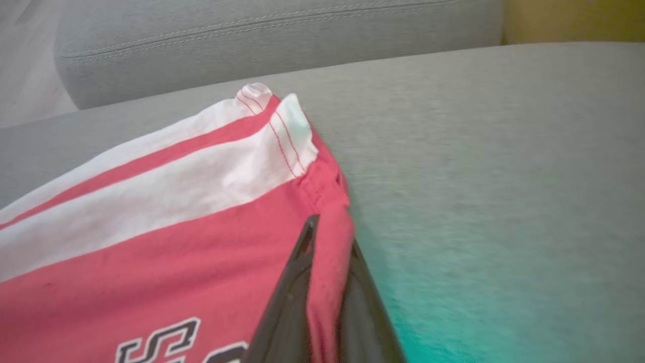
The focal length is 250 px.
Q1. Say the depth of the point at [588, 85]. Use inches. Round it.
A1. It's roughly 5 in from the lens.

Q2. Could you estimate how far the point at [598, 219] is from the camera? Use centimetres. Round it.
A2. 10 cm or so.

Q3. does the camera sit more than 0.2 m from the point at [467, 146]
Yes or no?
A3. no

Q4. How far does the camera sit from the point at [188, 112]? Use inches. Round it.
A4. Roughly 7 in from the viewpoint.

